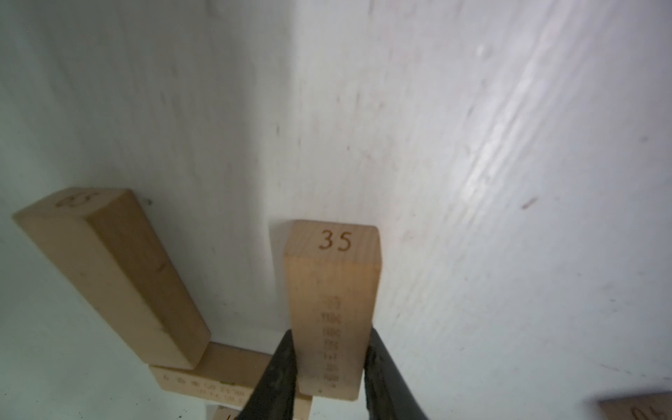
What's the distance from my viewpoint to the block at column 89, row 228? In metres, please. Roughly is fine. Number only.
=> 0.06
Would you mind estimating how wide the block at column 89, row 228 is? In metres, please. Roughly is fine. Number only.
=> 0.03
If you measured the block at column 89, row 228 with a tape, what would you get along its longest side? In metres, please. Roughly is fine. Number only.
=> 0.07
